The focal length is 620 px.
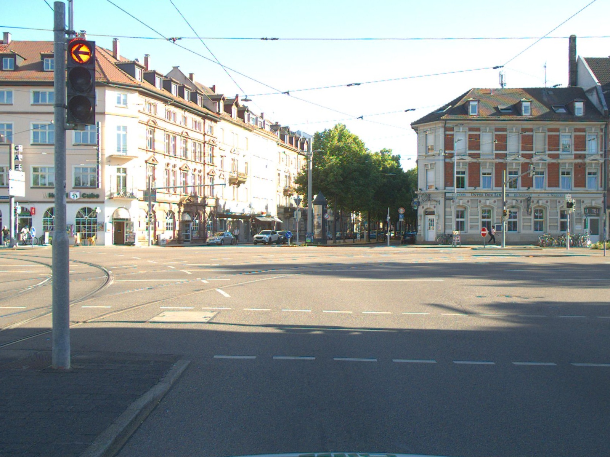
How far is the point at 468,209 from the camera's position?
57.7 m

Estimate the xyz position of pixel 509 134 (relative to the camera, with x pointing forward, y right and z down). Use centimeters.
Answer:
(5785, 1939, -852)

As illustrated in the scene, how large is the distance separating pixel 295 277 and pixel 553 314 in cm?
808

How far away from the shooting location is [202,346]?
7559mm

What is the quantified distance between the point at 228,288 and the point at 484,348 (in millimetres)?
7698

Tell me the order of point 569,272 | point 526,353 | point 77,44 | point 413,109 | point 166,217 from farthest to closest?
point 166,217 > point 413,109 > point 569,272 > point 526,353 > point 77,44

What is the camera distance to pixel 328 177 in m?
66.5

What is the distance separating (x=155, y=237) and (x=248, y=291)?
51.3m

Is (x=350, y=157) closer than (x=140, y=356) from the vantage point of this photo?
No

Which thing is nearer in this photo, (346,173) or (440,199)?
(440,199)

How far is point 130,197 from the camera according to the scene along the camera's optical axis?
58.1m

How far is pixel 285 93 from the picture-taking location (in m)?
19.6

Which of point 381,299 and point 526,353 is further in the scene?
point 381,299

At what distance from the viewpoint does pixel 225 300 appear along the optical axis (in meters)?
11.9

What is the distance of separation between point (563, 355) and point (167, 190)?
6090cm

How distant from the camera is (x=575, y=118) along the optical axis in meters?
57.4

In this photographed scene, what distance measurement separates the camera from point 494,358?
728 cm

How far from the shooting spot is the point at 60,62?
20.3 ft

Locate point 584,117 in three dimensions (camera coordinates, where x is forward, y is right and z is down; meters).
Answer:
(57.44, 26.29, -9.95)

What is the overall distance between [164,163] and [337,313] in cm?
5671

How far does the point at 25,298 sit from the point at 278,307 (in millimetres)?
5123

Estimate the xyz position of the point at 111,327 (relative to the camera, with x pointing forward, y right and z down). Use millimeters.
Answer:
(8534, -2669, 1306)

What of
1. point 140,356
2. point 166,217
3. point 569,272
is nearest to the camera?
point 140,356
